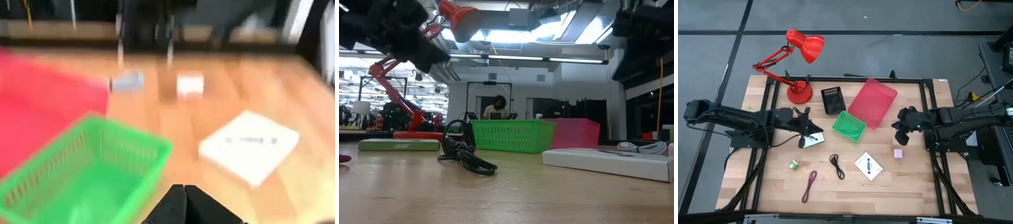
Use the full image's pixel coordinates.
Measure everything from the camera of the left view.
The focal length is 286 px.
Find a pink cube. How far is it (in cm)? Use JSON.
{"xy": [190, 83], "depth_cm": 47.4}
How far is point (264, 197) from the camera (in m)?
0.32
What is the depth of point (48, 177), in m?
0.30
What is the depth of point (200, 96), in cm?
48.7
